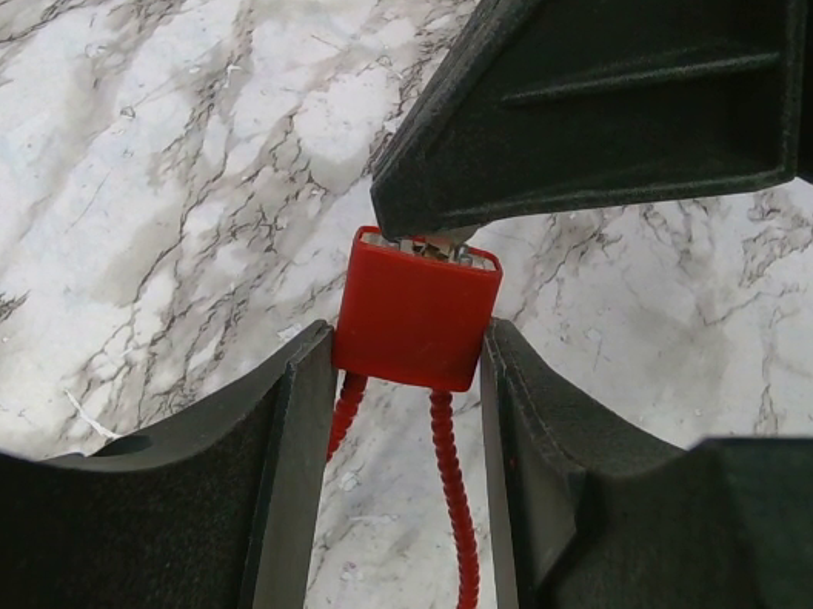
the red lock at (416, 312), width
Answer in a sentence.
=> Width-wise, the red lock at (416, 312) comes in at 3.1 cm.
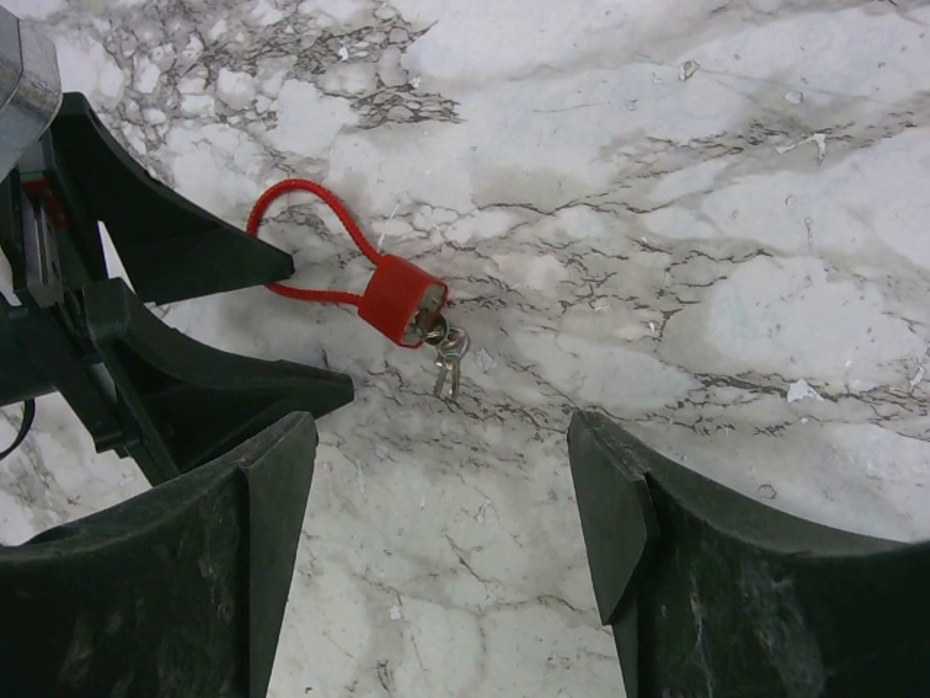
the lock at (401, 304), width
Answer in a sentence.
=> Width-wise, the lock at (401, 304) comes in at 3.5 cm.
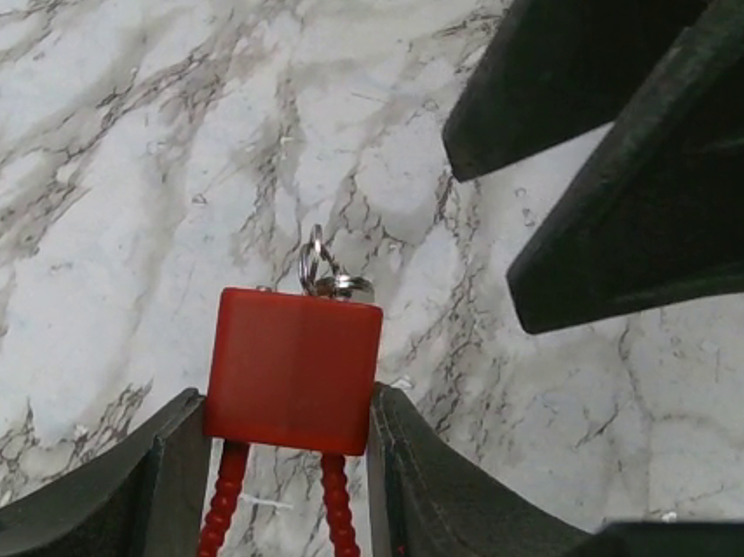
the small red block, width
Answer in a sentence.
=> Width-wise, the small red block comes in at 3.2 cm.
